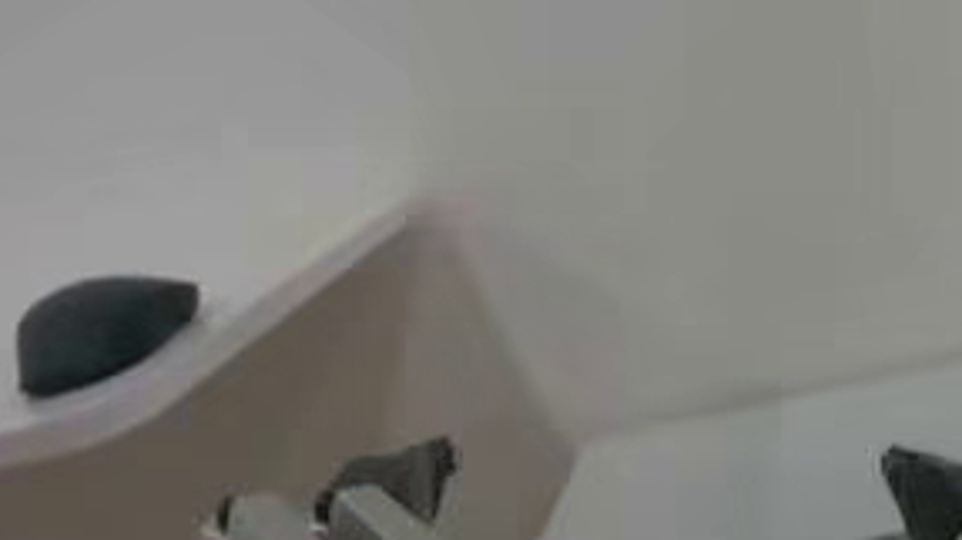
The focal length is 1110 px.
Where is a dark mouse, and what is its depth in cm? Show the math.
Pixel: (98, 323)
Opposite edges: (18, 355), (196, 295)
Span in the image = √((196 − 18)² + (355 − 295)²) = 188 px
Real span ≈ 8.8 cm
Distance = focal length × real span ÷ span in the image = 1110 × 8.8 ÷ 188 = 52.0 cm
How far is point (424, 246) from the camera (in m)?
0.788
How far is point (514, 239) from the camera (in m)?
0.774
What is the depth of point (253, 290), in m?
0.616
